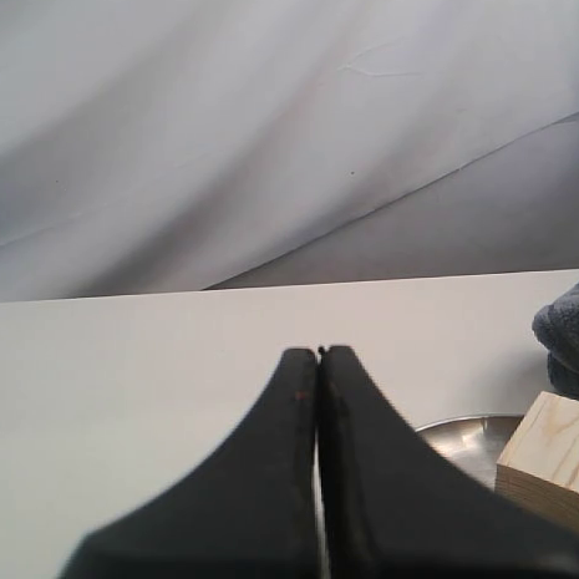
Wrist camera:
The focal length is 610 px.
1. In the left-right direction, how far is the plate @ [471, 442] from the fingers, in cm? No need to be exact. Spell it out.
Eight centimetres right
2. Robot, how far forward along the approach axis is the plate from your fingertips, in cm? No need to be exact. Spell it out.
Seventeen centimetres
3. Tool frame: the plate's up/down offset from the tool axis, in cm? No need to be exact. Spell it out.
Fourteen centimetres down
